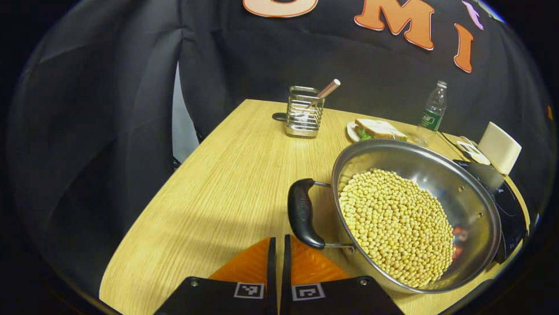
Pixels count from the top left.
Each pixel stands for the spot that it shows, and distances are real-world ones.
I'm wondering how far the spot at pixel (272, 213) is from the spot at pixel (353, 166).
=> Measured point to point, the spot at pixel (353, 166) and the spot at pixel (272, 213) are 14.0 cm apart.
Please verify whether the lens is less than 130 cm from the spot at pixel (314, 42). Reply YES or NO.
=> YES
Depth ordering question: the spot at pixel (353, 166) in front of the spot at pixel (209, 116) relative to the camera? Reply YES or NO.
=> YES
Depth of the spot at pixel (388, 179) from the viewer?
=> From the lens, the spot at pixel (388, 179) is about 26.1 cm away.
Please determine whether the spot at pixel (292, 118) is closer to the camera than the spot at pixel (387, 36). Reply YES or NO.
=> YES
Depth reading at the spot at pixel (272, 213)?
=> The spot at pixel (272, 213) lies at roughly 21.2 cm from the camera.
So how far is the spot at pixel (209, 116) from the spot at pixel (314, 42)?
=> The distance separating the spot at pixel (209, 116) and the spot at pixel (314, 42) is roughly 57.1 cm.
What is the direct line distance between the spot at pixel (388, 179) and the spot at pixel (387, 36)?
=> In the real scene, the spot at pixel (388, 179) and the spot at pixel (387, 36) are separated by 60.4 cm, point to point.
